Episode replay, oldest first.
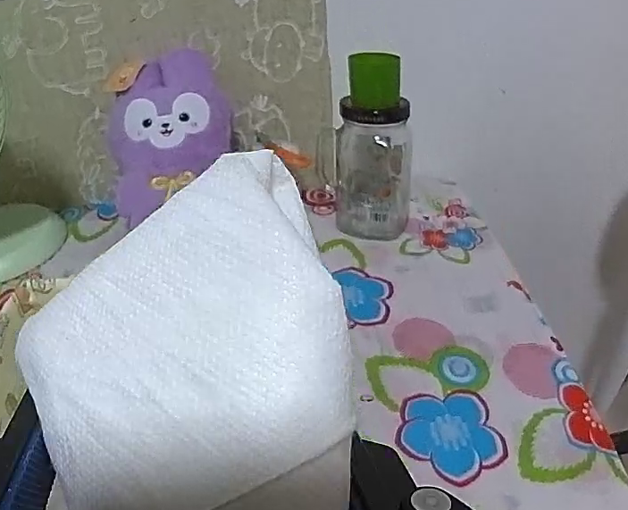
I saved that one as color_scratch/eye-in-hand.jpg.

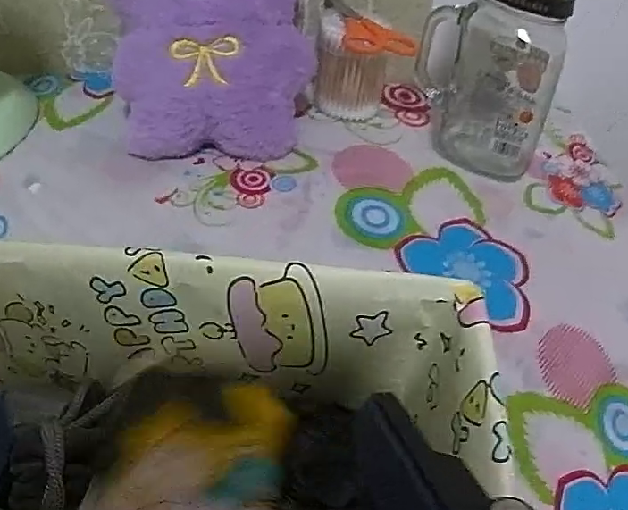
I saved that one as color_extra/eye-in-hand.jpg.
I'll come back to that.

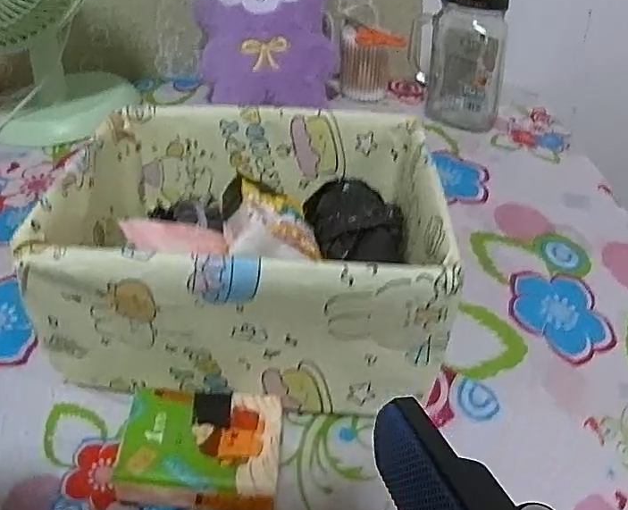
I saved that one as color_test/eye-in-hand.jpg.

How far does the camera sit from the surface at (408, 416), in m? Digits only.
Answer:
0.11
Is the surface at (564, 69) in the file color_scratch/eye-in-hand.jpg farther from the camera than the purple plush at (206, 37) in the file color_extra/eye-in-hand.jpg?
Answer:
Yes.
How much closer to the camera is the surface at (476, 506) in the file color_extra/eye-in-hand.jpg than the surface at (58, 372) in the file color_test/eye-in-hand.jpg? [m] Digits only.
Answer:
0.19
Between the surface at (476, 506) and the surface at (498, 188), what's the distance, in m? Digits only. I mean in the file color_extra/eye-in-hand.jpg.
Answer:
0.33
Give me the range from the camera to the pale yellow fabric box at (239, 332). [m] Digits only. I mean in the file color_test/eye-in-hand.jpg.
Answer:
0.23
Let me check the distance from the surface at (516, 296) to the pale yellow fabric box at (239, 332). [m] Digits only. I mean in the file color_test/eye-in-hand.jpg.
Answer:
0.21
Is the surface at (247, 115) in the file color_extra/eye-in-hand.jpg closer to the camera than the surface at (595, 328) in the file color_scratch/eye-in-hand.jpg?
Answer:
Yes.
